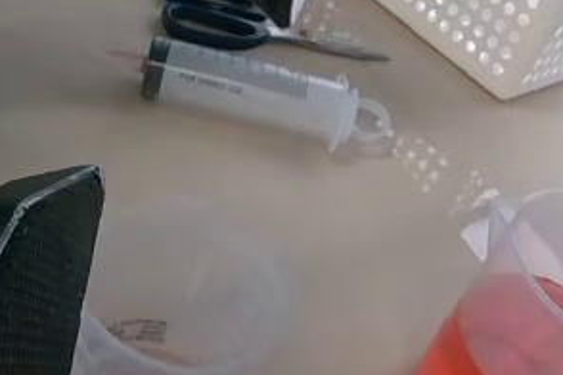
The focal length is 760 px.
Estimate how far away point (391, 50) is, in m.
0.566
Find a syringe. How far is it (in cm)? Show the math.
Pixel: (194, 77)
Opposite edges: (258, 124), (275, 65)
Size in pixels = √((275 − 258)² + (124 − 65)²) = 61 px
True size ≈ 3.4 cm
Depth = focal length × true size ÷ size in pixels = 760 × 3.4 ÷ 61 = 42.4 cm
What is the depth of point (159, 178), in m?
0.391
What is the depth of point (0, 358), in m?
0.070
